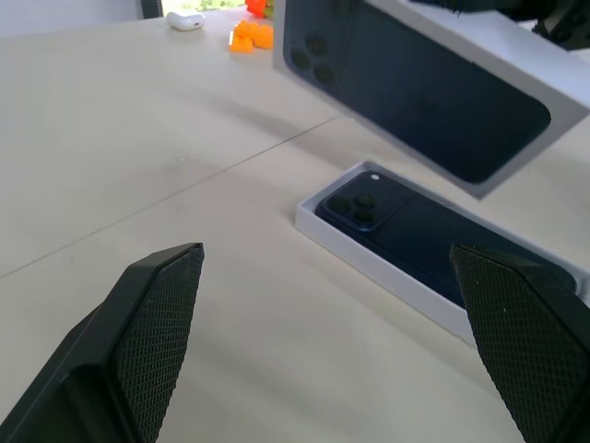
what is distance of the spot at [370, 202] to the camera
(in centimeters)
24.3
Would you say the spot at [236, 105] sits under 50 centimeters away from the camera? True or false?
true
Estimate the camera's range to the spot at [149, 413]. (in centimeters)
6.7
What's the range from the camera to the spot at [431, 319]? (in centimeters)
20.5
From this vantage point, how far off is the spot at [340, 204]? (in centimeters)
24.1
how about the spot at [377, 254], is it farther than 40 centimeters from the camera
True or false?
false
